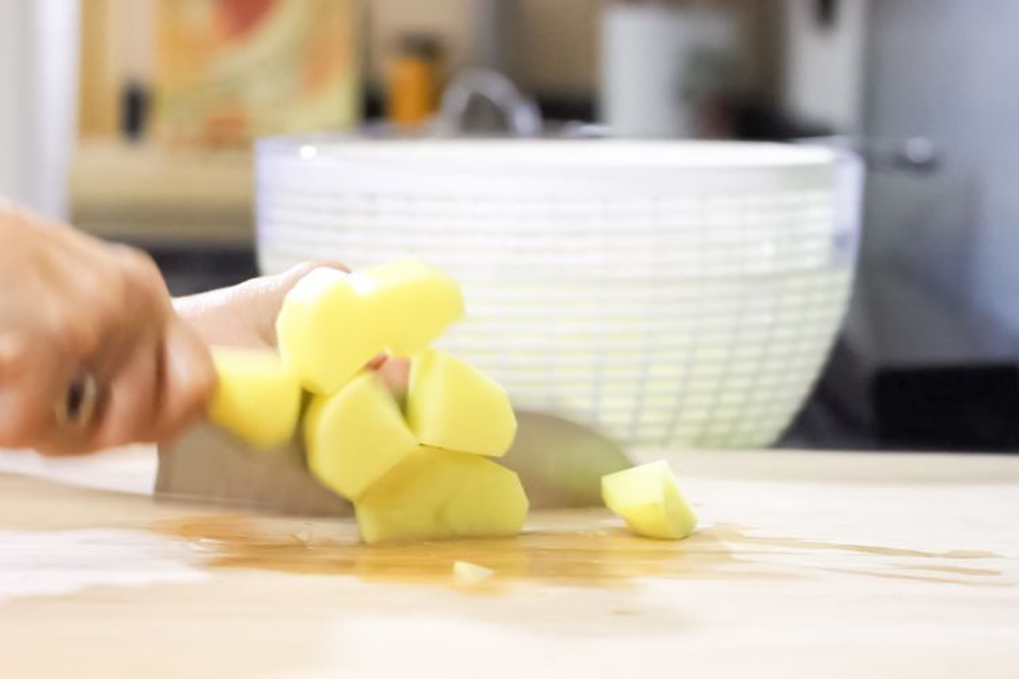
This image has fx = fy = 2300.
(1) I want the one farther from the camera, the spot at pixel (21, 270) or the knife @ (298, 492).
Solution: That's the knife @ (298, 492).
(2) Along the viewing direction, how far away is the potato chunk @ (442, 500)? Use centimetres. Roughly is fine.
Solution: Estimated at 84 centimetres.
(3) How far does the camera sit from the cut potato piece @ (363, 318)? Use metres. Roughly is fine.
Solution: 0.80 metres, roughly.
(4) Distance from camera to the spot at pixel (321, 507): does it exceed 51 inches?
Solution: No
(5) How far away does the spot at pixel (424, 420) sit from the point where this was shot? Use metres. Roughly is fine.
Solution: Roughly 0.82 metres from the viewpoint.
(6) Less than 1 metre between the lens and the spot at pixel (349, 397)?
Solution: Yes
